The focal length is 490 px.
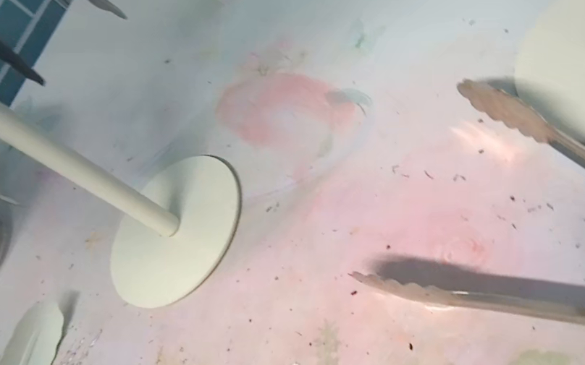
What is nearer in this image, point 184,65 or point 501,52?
point 501,52

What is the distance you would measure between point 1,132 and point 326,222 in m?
0.210

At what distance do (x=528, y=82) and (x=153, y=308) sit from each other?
0.360 meters

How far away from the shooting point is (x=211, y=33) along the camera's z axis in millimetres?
632

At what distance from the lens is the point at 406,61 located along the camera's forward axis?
0.436 m

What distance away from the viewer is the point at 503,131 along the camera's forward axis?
346 mm

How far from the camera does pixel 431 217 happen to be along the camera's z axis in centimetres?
34.5

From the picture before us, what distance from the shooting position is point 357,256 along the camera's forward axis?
1.203 feet

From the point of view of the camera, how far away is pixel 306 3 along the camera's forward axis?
0.560 meters

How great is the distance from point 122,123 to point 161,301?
9.70 inches

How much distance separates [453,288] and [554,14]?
0.224 metres

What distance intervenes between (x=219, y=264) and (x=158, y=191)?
12.2 centimetres

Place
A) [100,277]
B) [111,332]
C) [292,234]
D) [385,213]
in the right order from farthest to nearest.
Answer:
[100,277] → [111,332] → [292,234] → [385,213]

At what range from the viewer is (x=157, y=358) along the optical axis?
0.434m

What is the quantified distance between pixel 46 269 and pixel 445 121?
0.432 metres

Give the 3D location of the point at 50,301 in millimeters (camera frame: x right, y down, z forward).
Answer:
(-223, 113, 553)

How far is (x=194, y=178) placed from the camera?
1.684 feet

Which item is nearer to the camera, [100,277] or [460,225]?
[460,225]

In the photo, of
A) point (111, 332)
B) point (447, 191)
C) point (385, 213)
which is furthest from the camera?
point (111, 332)

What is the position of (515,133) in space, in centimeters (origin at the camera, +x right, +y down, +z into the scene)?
(16.2, -3.6, 33.9)

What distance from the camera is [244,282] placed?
0.419 meters

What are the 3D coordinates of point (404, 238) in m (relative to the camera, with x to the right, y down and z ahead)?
(0.082, 0.038, 0.350)

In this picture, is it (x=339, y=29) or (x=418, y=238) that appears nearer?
(x=418, y=238)
